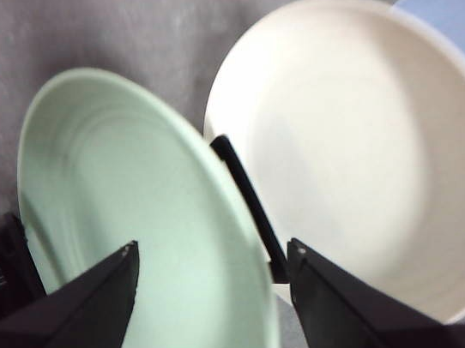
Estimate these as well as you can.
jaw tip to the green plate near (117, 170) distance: 10.0 cm
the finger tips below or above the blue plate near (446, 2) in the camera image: below
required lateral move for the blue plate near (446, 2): right
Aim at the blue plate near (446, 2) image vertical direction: up
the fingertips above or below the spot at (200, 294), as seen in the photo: above
